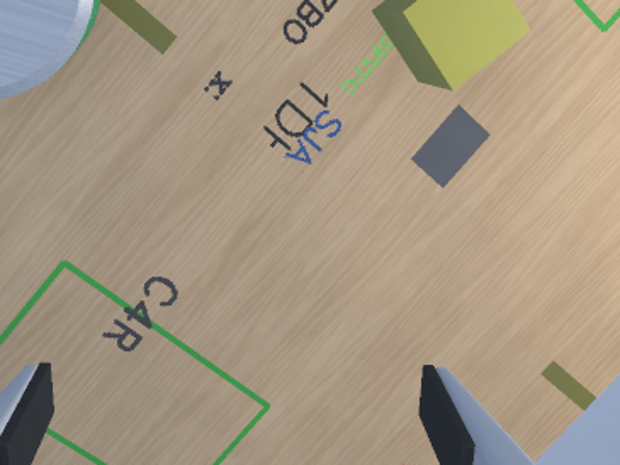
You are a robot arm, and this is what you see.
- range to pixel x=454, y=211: 39.8 cm
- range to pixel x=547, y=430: 45.2 cm
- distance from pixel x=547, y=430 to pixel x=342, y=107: 22.7 cm
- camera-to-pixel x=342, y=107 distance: 36.9 cm
